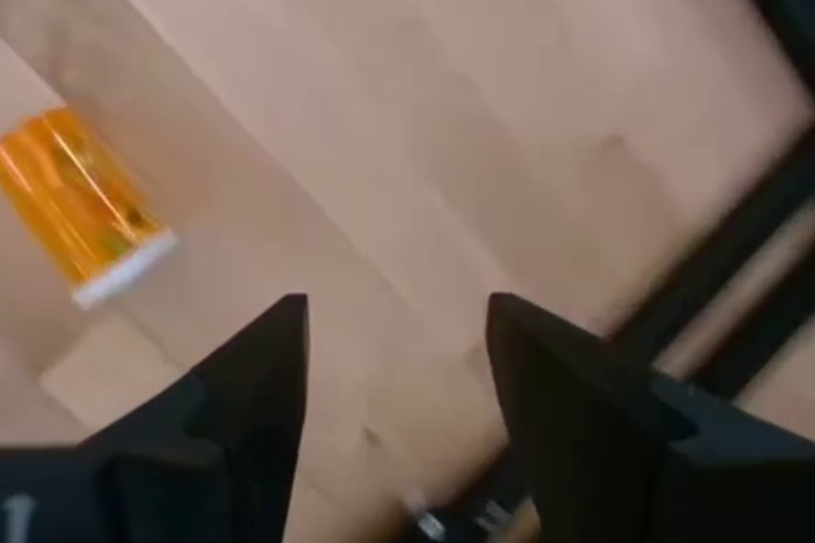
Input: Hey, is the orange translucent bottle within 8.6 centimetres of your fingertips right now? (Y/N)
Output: N.
